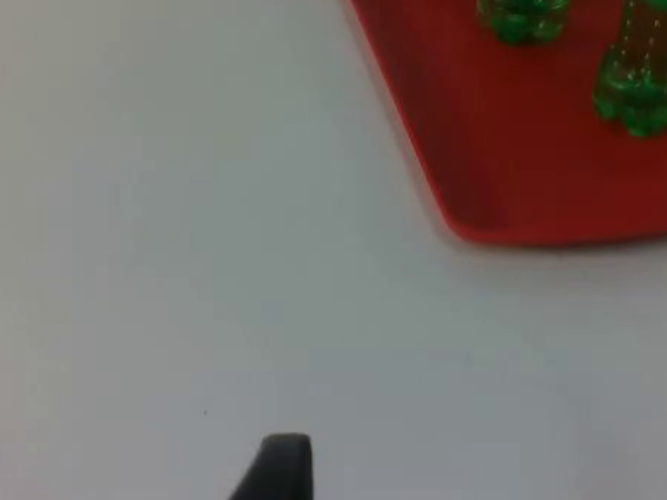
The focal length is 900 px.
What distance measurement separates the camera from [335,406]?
0.441 m

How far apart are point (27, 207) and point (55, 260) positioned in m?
0.046

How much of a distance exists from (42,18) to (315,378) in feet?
1.152

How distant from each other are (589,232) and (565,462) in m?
0.134

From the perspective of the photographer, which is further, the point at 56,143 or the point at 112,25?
the point at 112,25

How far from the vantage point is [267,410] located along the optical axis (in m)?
0.440

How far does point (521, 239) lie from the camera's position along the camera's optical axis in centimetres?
49.1

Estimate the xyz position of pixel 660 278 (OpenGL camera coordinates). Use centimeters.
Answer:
(17.6, -1.5, -49.0)

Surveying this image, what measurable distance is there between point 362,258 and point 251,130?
0.123 m

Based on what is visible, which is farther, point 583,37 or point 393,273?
point 583,37

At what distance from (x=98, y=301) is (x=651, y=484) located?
0.948ft

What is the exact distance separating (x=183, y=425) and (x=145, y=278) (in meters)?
0.094

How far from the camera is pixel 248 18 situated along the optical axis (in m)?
0.636

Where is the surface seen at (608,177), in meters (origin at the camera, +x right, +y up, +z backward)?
(0.162, 0.043, -0.534)

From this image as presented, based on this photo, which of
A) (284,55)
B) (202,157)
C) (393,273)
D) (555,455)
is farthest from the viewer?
(284,55)

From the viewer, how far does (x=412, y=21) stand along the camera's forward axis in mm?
631

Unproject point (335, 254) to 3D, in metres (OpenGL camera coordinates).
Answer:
(0.001, -0.002, -0.501)

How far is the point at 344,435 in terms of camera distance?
431mm

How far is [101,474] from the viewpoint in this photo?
0.420 m

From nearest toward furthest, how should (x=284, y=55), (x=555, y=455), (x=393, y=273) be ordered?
(x=555, y=455)
(x=393, y=273)
(x=284, y=55)

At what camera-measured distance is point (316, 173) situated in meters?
0.540

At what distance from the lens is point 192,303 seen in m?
0.481

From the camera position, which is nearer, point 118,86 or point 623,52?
point 623,52
